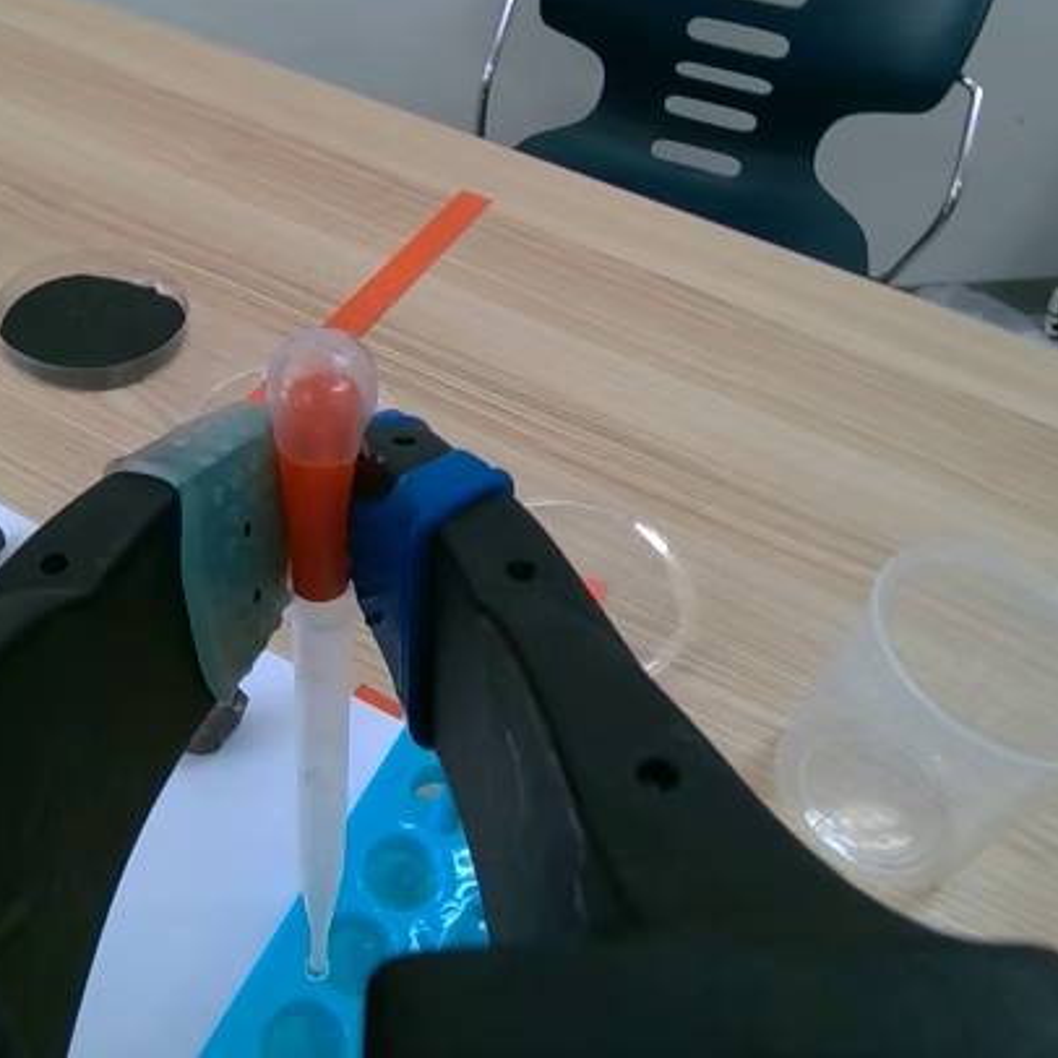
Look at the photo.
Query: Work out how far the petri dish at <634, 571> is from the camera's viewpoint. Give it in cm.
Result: 41.5 cm.
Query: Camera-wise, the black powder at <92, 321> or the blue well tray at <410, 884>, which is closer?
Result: The blue well tray.
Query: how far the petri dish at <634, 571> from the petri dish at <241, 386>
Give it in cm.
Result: 19.2 cm.
